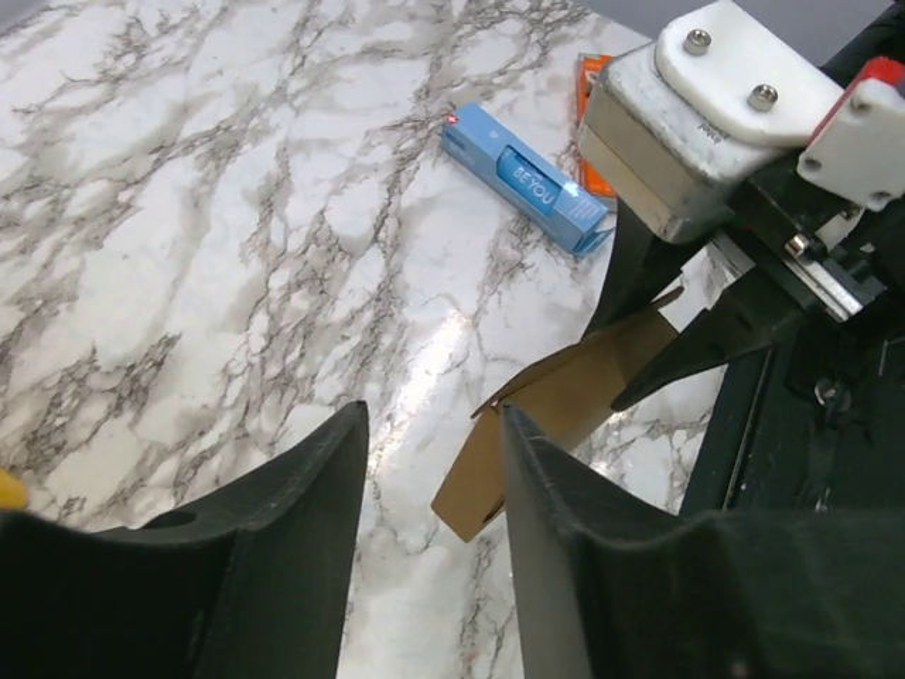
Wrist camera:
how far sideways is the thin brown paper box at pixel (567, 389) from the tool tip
Roughly 0.054 metres to the right for the thin brown paper box.

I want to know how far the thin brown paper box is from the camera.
Roughly 0.235 metres.

